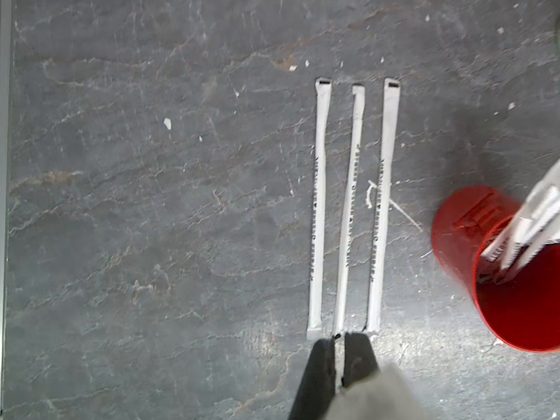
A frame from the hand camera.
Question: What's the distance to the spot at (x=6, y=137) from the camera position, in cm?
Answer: 41 cm

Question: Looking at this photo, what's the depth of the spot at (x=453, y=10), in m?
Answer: 0.33 m

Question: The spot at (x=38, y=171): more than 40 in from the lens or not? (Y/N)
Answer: N

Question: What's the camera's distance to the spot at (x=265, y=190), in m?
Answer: 0.38 m

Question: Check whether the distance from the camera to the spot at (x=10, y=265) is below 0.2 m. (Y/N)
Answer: N

